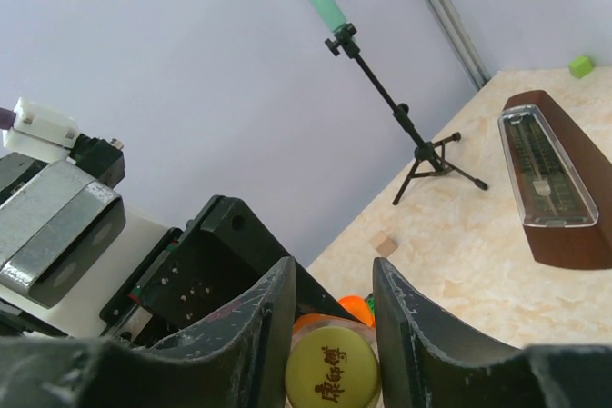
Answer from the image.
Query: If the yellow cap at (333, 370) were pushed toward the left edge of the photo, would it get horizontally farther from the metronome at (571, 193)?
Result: yes
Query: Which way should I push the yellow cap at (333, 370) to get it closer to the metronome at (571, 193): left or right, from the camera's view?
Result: right
